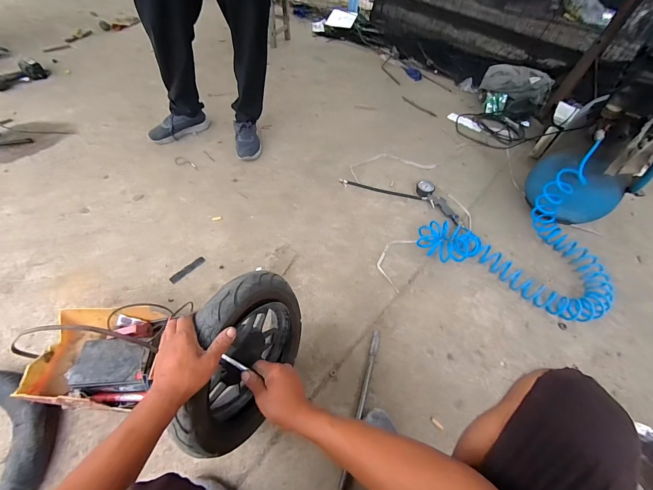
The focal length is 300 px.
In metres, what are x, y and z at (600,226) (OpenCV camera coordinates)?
(0.996, -0.068, 1.062)

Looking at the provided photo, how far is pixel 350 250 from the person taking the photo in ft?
3.291

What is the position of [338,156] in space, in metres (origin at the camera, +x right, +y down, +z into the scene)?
(0.055, -0.384, 1.286)

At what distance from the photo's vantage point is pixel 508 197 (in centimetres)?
111.2

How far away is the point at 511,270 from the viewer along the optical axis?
0.951 metres

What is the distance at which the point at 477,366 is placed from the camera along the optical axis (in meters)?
0.792

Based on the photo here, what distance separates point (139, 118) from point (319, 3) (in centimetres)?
153.4

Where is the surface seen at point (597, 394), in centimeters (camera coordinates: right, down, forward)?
(33.0, 18.1, 35.7)

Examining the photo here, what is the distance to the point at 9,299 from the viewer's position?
83.5cm

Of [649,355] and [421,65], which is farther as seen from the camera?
[421,65]

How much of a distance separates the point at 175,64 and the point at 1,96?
3.472 feet

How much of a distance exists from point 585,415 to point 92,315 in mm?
957

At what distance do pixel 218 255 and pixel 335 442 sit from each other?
693 millimetres

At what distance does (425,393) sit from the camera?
758 millimetres

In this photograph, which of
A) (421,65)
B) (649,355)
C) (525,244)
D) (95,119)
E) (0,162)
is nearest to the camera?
(649,355)

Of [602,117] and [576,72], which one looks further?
[576,72]

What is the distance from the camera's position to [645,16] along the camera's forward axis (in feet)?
3.924

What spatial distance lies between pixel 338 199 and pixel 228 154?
50.6cm

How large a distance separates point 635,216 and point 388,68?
1.352 metres

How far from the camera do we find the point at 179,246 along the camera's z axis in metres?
0.967

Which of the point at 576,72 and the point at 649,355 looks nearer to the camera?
the point at 649,355

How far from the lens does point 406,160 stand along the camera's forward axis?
128.5cm

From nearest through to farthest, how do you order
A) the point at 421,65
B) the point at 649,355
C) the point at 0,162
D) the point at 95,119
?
the point at 649,355
the point at 0,162
the point at 95,119
the point at 421,65
